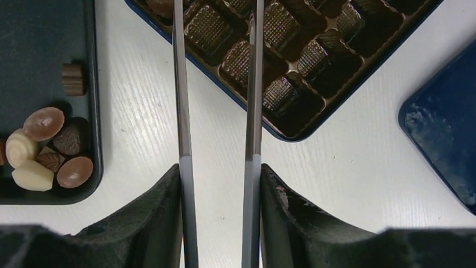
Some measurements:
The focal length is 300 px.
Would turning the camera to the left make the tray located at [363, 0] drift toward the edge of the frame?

Yes.

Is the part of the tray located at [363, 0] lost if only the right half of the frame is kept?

No.

